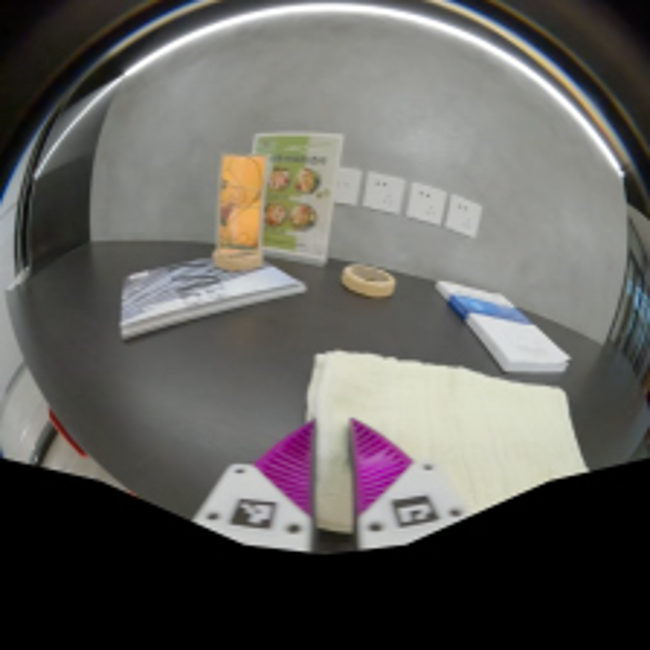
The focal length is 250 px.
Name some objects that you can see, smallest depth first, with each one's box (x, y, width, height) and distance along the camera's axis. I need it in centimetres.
- magazine: [122, 258, 183, 82]; 33.5 cm
- tape roll: [342, 264, 56, 35]; 44.7 cm
- white wall socket: [444, 194, 38, 44]; 51.1 cm
- white wall socket: [406, 183, 41, 43]; 51.8 cm
- white wall socket: [363, 171, 43, 44]; 52.3 cm
- white wall socket: [334, 168, 29, 38]; 53.4 cm

